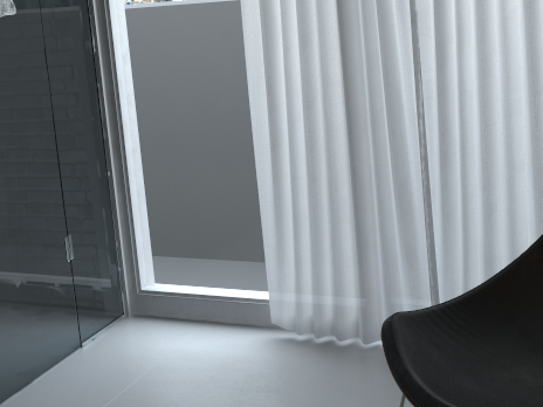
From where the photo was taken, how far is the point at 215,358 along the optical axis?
3770 millimetres

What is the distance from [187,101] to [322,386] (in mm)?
1196

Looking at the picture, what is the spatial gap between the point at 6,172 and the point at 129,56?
0.79m

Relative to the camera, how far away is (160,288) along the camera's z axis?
4.22 meters

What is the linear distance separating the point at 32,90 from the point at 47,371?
1.02m

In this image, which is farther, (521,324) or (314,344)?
(314,344)

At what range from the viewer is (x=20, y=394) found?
11.7ft

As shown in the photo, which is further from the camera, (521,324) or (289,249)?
(289,249)

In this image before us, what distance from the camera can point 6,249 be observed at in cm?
349

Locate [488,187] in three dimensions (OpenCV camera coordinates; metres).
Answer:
(0.70, -0.06, 3.46)

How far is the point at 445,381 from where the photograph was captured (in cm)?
267

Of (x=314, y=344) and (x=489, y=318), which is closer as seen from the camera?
(x=489, y=318)

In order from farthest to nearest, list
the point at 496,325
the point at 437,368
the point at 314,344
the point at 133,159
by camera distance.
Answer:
1. the point at 133,159
2. the point at 314,344
3. the point at 496,325
4. the point at 437,368

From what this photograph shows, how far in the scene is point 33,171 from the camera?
3622 millimetres

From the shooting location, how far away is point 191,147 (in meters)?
4.01

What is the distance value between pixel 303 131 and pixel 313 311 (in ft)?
2.20

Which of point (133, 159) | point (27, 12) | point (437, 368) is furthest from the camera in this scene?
point (133, 159)

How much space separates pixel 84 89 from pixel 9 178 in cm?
58

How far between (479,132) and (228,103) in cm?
95

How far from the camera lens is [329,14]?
355 centimetres

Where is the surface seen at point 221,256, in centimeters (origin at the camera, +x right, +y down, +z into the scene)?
(-20, 21, 409)

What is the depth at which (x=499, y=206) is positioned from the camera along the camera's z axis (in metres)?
3.51

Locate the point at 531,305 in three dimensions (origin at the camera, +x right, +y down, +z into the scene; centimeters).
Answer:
(69, 27, 290)
